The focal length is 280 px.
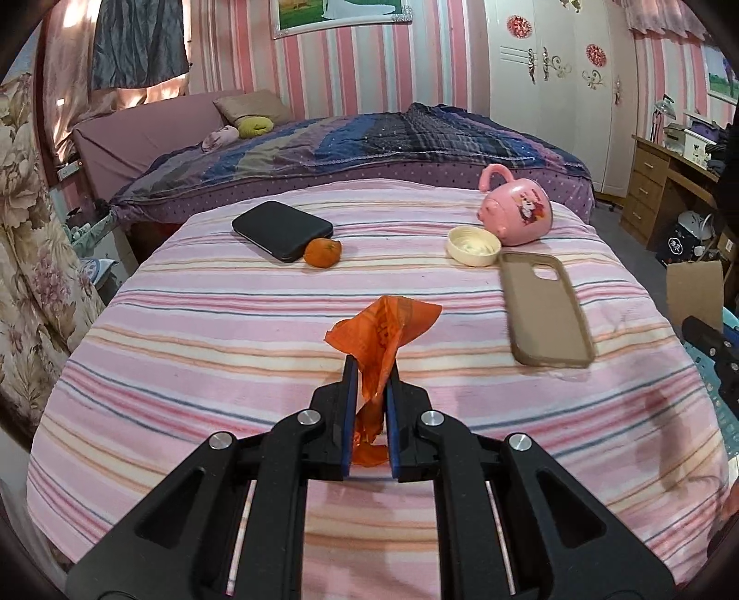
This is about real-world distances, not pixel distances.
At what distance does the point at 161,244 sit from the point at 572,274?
1468 millimetres

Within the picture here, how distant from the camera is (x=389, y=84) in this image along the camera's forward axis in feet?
7.043

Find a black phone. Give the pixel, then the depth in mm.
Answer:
(282,229), 350 mm

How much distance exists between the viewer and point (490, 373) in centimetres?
18.4

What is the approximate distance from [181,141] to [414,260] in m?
2.033

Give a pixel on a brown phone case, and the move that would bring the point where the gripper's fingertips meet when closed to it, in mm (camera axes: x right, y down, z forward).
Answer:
(543,309), offset (156, -21, 91)

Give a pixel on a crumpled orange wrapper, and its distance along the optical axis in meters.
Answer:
(384, 328), 0.116 meters

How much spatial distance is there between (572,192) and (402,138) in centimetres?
60.6

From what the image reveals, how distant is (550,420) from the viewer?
0.147 metres

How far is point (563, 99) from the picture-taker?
58.23 inches

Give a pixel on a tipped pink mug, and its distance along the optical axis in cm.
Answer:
(520, 213), 27.5 cm

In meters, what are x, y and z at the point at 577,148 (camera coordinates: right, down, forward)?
(1.765, -1.232, 1.705)

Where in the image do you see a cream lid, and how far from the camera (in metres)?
(474,245), 0.309 metres

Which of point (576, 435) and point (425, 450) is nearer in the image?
point (425, 450)

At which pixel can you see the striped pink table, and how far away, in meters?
(185, 333), 0.232 meters

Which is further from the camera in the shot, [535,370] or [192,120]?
[192,120]

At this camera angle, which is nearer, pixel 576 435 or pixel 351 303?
pixel 576 435

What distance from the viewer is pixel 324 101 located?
2.296 meters

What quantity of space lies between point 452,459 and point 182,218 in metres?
1.237

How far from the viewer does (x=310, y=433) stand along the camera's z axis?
0.069 m

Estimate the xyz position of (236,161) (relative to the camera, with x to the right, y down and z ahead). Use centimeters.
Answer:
(-50.7, -50.5, 92.3)

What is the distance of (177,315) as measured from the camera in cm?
25.1

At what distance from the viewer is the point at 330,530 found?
0.110 m
